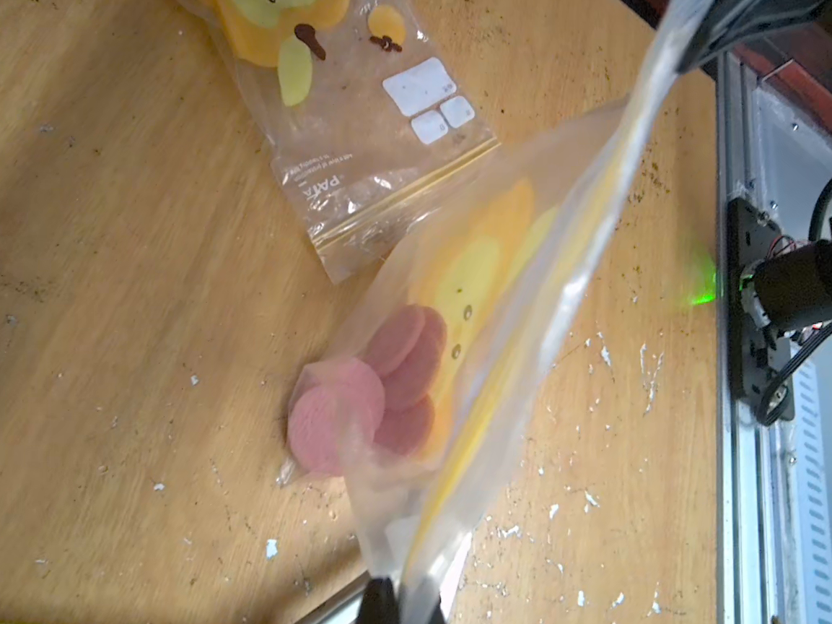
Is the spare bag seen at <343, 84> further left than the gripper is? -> Yes.
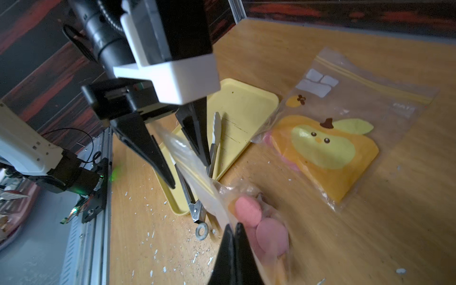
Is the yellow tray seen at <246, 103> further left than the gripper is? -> No.
